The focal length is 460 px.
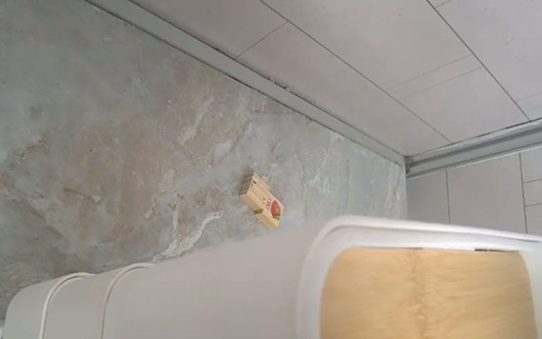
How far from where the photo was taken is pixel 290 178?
1.972 feet

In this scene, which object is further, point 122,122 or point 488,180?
point 488,180

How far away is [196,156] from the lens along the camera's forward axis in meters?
0.491

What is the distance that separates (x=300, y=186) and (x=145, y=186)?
238mm

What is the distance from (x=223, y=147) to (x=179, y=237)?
11.7cm

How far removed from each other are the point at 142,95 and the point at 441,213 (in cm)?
60.6

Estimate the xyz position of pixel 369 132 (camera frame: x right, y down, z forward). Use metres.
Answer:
(0.160, -0.050, 0.787)

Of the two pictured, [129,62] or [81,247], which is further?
[129,62]

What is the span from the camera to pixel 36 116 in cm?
37.3

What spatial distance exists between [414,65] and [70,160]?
17.07 inches

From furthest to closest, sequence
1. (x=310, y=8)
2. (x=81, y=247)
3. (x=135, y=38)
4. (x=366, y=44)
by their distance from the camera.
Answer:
(x=366, y=44), (x=310, y=8), (x=135, y=38), (x=81, y=247)

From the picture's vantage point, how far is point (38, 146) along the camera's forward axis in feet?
1.209

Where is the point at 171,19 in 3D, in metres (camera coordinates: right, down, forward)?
(-0.108, -0.144, 0.517)

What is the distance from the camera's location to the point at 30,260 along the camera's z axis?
34.1 cm

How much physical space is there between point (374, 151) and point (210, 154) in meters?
0.367

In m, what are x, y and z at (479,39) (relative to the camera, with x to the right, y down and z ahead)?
(0.240, -0.134, 0.576)

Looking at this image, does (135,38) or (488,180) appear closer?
(135,38)

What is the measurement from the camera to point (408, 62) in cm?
61.4

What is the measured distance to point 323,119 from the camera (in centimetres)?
68.8

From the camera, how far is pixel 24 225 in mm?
345

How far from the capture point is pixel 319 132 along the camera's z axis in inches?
26.46

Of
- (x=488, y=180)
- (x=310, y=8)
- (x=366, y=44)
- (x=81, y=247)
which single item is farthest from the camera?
(x=488, y=180)

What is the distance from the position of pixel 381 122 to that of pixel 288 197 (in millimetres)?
244
